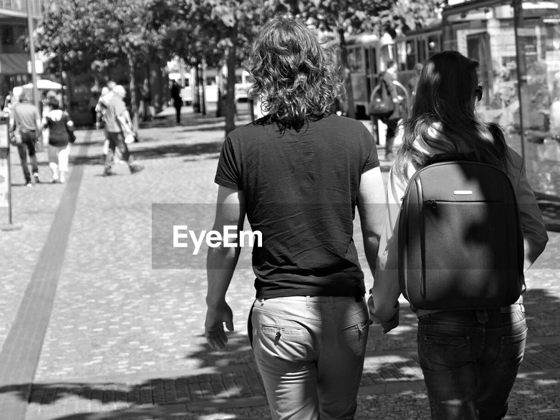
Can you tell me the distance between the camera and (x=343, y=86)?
12.1 ft

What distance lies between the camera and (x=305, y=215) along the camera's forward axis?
3.52 meters

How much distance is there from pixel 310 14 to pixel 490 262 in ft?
70.5

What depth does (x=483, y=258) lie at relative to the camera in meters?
3.41

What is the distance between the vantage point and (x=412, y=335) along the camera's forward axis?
7741mm

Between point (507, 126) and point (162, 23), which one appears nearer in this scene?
point (507, 126)

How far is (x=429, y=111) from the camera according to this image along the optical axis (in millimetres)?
3623

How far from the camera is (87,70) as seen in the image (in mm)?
46230

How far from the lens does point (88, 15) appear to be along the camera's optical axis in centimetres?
4158

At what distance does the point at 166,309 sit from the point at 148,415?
10.0 ft

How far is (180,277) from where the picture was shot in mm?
10701

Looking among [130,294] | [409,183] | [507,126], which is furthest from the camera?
[507,126]

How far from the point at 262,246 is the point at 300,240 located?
0.13 metres

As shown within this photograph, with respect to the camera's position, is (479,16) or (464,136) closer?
(464,136)

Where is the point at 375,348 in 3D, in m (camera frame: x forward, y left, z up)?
(7.40, -0.60, -0.87)

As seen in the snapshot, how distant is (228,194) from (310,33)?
55cm

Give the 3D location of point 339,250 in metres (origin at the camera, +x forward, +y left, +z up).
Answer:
(3.54, -0.18, -0.12)

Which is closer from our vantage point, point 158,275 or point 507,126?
point 158,275

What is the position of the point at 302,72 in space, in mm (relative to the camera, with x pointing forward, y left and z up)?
(3515, -67, 411)

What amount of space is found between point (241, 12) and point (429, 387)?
70.4ft

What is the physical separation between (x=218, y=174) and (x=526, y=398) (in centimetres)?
297

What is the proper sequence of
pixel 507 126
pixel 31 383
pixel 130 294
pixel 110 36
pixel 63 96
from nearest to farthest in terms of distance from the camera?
pixel 31 383
pixel 130 294
pixel 507 126
pixel 110 36
pixel 63 96

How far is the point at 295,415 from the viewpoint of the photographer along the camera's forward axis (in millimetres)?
3536
